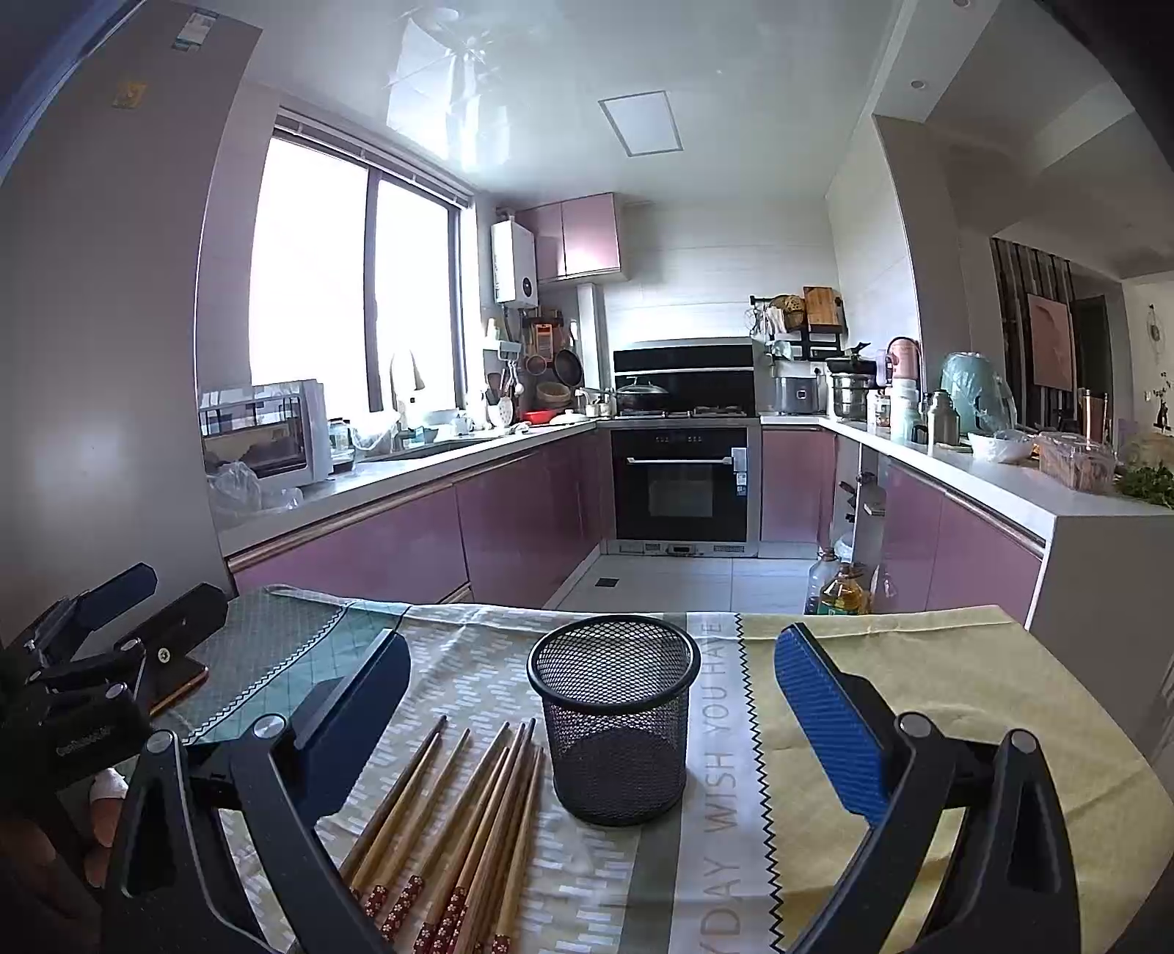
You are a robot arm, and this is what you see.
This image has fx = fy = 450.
Which way across the photo must the wooden chopstick at x=491, y=759 be dragged so that it reaches the oven at x=687, y=478? Answer right or left.
Answer: right
Tell me if the wooden chopstick at x=491, y=759 is up or down from the oven at x=687, y=478 in this photo.
Answer: down
is the oven at x=687, y=478 less than 40 inches across
Answer: yep
The oven at x=687, y=478 is the goal; which way does the wooden chopstick at x=491, y=759 move relative to the camera: farther or closer?
Answer: farther
